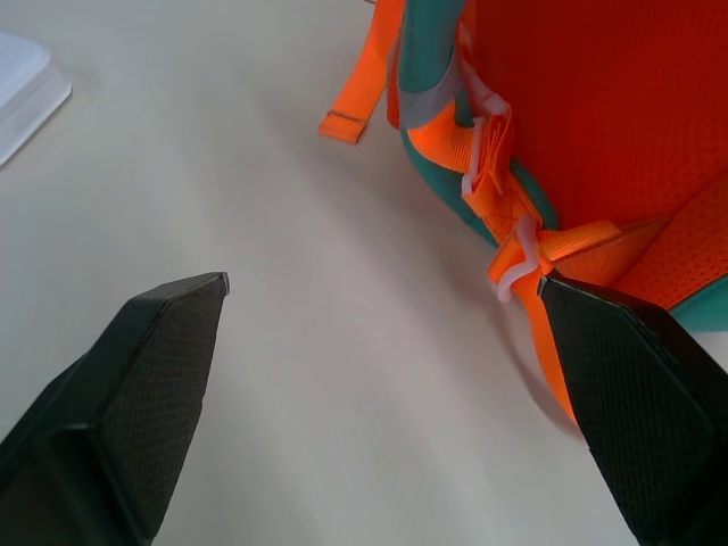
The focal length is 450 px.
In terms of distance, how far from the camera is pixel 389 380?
0.20 m

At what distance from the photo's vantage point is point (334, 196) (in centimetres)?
25.6

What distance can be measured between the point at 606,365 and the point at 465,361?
0.13m

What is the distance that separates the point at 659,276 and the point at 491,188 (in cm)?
6.4

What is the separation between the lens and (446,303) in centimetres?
22.1

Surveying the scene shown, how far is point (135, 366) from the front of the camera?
6.2 cm

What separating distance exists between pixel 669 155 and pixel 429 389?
0.13 metres

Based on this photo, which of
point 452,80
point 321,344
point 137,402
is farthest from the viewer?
point 321,344

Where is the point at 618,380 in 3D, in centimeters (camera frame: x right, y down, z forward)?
(4.2, 1.8, 7.3)

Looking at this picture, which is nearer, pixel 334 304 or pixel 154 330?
pixel 154 330

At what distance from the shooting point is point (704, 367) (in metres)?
0.06

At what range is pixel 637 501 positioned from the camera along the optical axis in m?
0.07

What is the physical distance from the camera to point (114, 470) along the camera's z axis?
0.189 feet

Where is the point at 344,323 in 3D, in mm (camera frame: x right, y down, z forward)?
(-7, 25, 218)

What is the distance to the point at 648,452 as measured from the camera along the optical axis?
6.5cm

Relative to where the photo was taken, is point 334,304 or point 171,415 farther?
point 334,304

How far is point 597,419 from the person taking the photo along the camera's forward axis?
78mm

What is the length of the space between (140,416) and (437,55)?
0.440 feet

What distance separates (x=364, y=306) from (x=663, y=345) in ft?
0.54

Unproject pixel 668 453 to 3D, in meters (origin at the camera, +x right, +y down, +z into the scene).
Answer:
(0.043, 0.025, 0.062)

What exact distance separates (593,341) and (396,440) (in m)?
0.13

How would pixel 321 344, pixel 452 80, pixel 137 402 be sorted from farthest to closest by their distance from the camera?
1. pixel 321 344
2. pixel 452 80
3. pixel 137 402

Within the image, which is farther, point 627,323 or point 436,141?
point 436,141
